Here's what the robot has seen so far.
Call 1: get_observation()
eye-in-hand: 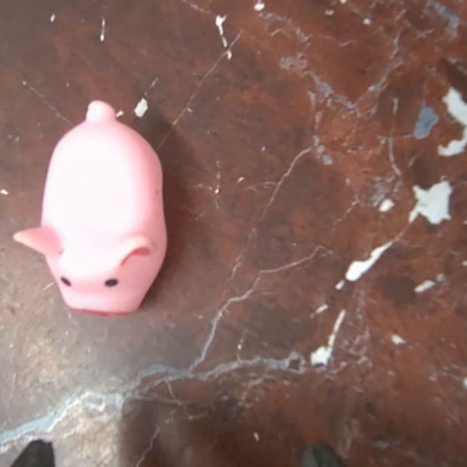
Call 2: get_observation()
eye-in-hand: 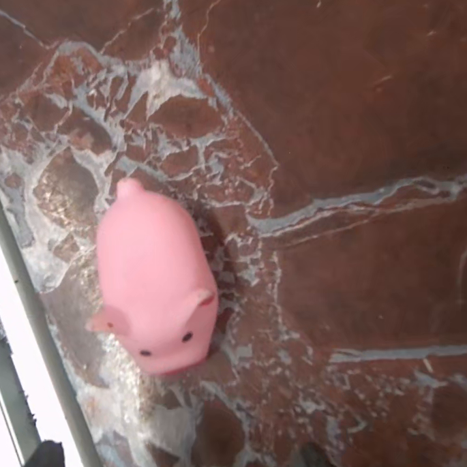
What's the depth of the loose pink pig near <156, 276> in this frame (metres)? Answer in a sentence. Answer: That's 0.118 m.
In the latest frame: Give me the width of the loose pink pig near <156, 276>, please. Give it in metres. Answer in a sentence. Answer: It measures about 0.032 m.
